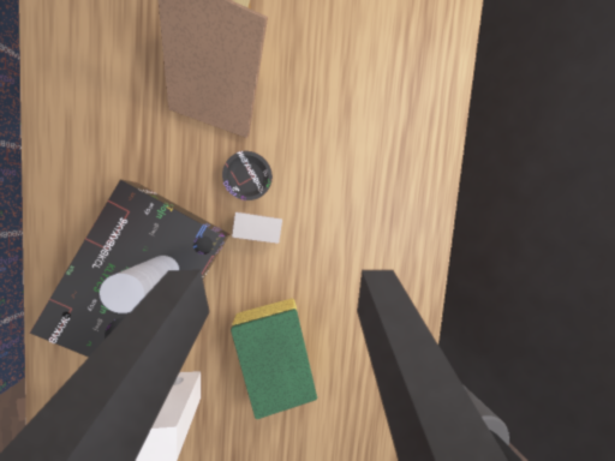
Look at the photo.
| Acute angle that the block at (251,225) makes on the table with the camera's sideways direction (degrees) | 9 |
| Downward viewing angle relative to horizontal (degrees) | 80 |
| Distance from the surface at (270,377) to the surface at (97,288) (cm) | 20.3 |
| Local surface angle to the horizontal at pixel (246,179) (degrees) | 0 |
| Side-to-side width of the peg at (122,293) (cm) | 3.1 |
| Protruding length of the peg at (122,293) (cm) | 6.9 |
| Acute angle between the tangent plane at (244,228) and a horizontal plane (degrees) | 0 |
